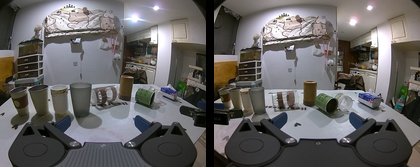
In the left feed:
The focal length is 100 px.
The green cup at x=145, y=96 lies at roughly 0.42 meters from the camera.
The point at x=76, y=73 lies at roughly 1.27 meters from the camera.
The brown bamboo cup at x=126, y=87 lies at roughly 0.48 meters from the camera.
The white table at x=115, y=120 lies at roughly 0.33 meters from the camera.
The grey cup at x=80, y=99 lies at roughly 0.31 meters from the camera.
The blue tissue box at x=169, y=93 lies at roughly 0.52 meters from the camera.
